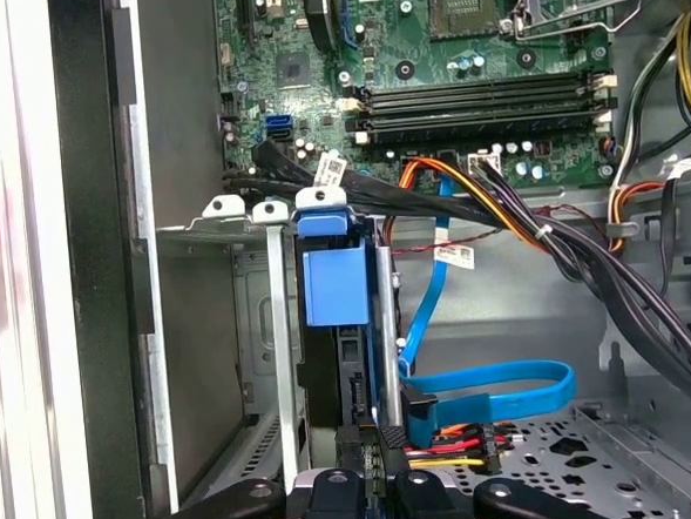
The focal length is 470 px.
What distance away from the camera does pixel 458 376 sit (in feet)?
0.657

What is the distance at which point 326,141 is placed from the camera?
30.0 centimetres

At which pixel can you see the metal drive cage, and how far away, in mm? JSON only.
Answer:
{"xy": [239, 210], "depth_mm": 161}

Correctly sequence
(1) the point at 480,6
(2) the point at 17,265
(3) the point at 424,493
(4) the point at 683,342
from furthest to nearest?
(2) the point at 17,265
(1) the point at 480,6
(4) the point at 683,342
(3) the point at 424,493

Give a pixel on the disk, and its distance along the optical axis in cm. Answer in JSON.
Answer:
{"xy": [333, 284], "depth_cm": 16.0}

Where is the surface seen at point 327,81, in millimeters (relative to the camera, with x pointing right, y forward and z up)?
(-11, 300, 114)

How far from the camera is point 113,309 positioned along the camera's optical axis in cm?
14.9

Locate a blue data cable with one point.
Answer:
(495, 392)

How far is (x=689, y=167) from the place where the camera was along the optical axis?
0.220m

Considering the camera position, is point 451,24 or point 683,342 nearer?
point 683,342

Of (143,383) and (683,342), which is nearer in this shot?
(143,383)

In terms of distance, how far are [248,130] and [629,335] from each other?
24.1cm

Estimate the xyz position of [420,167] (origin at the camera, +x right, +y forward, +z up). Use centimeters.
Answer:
(4.3, 26.8, 5.3)

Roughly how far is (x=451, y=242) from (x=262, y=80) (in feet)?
0.531

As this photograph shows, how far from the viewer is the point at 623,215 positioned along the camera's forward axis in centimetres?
27.0

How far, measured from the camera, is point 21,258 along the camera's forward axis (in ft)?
1.104

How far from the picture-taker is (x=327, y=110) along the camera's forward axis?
0.300m

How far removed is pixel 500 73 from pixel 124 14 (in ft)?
0.733

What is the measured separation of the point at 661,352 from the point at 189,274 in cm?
21.4

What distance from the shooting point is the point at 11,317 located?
0.338 m
